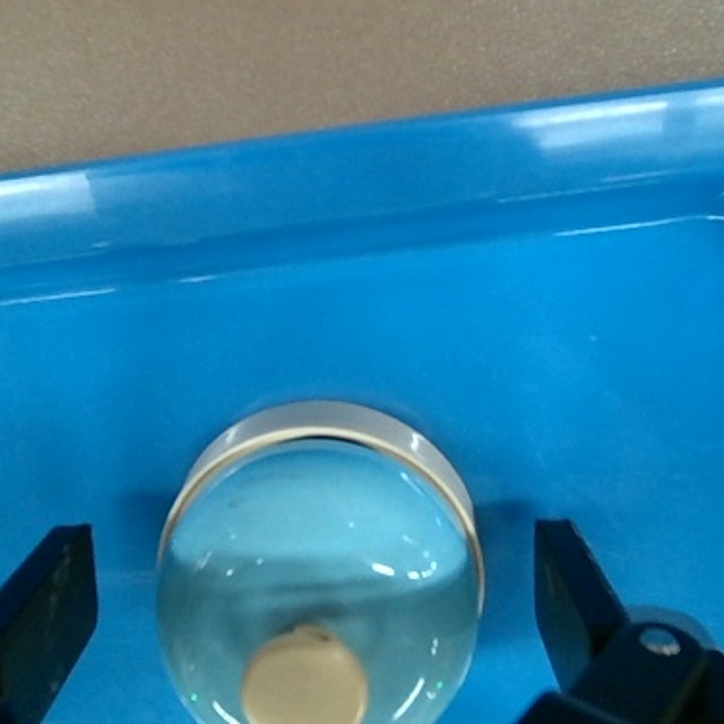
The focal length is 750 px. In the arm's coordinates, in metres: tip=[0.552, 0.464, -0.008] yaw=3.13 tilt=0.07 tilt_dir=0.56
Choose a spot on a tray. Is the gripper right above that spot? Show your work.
Tray: at (674, 317)
Going straight down, the gripper lands at: (314, 535)
Offset right in the picture ≈ 0.073 m
Offset up in the picture ≈ 0.051 m
Picture right, in the arm's axes = (cos(yaw), sin(yaw)) = (cos(3.13), sin(3.13)) = (-1.000, 0.012)
Picture up, in the arm's axes = (-sin(yaw), cos(yaw)) = (-0.012, -1.000)
Move = offset right × picture right + offset up × picture up = 0.073 × (-1.000, 0.012) + 0.051 × (-0.012, -1.000) = (-0.074, -0.050) m
New position = tip + move = (0.552, 0.464) + (-0.074, -0.050) = (0.478, 0.414) m
Distance to move = √((-0.074)² + (-0.050)²) = 0.089 m
Lined up (within 0.02 m)? 0.089 ≥ 0.02, so no
